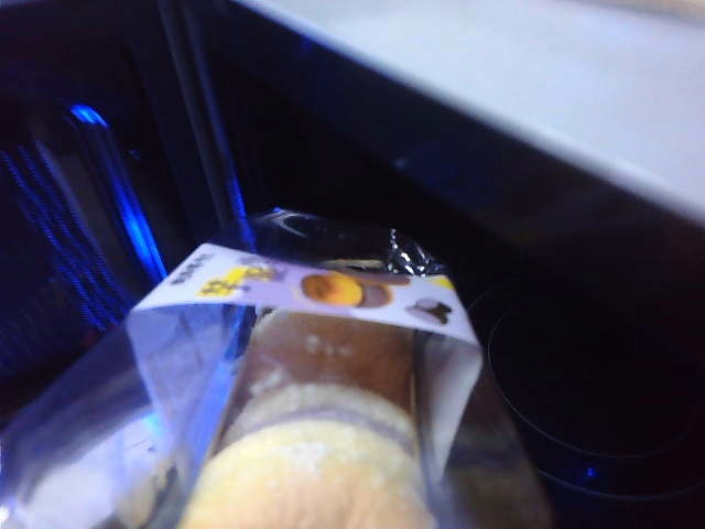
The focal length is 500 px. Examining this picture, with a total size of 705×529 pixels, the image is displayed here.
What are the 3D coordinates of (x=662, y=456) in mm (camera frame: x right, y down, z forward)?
(156, 100, 258)

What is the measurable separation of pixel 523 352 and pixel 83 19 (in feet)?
0.92

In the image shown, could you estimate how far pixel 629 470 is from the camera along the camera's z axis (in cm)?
25.4

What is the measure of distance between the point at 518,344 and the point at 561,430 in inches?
2.33

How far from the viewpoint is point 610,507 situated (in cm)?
24.0

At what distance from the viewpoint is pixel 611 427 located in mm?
272

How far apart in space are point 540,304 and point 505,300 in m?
0.02

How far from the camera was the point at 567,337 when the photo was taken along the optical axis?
1.040 feet

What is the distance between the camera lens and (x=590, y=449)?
262 millimetres

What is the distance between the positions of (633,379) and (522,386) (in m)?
0.07

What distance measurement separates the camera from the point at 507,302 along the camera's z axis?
340 millimetres

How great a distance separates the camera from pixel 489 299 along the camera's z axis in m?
0.34

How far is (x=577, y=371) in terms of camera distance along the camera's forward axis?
0.30 metres

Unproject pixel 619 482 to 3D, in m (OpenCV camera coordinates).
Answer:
(0.129, 0.109, 0.249)

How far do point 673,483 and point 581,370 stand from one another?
0.236ft

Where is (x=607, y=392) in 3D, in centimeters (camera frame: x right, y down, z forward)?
(14.2, 7.4, 28.7)

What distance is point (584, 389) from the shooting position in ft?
0.95
